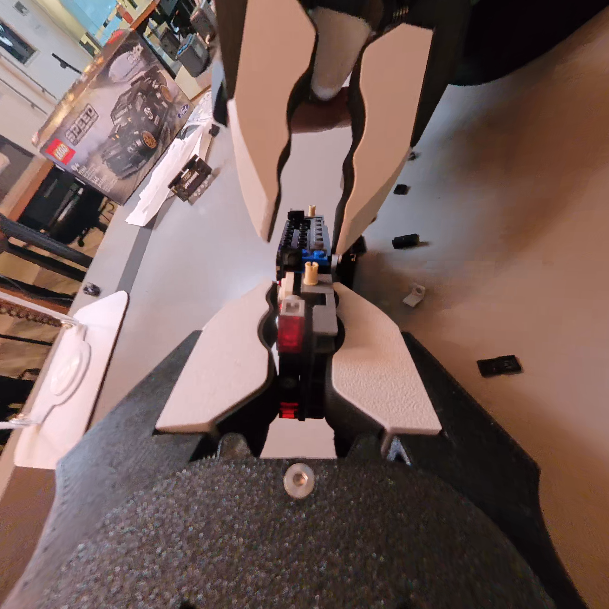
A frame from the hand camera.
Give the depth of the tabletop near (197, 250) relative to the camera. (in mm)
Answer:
329 millimetres
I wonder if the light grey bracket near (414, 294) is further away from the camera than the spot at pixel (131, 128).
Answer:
no
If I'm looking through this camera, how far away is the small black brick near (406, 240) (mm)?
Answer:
182 millimetres
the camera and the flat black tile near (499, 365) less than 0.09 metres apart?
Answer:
no
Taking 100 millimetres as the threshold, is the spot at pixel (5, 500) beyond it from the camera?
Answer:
yes
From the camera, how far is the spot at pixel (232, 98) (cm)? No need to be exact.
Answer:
10 centimetres
